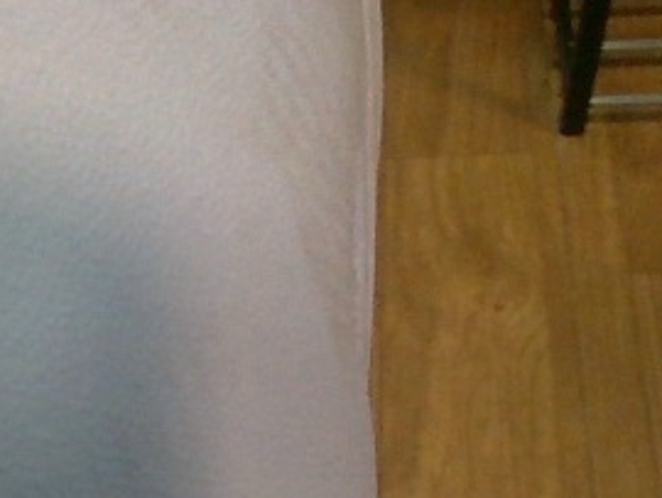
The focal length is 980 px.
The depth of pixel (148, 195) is 7 cm.
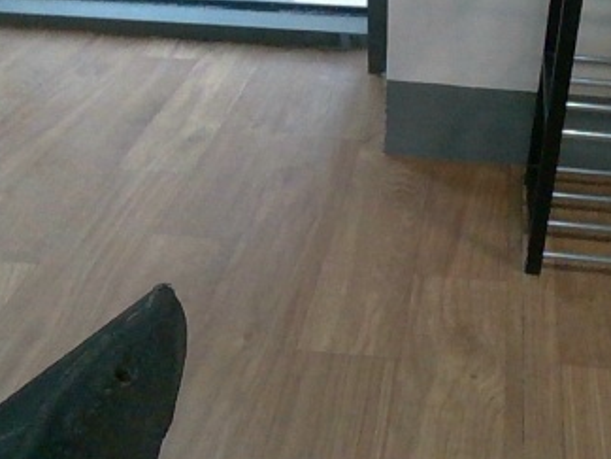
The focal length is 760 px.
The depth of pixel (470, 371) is 74 cm.
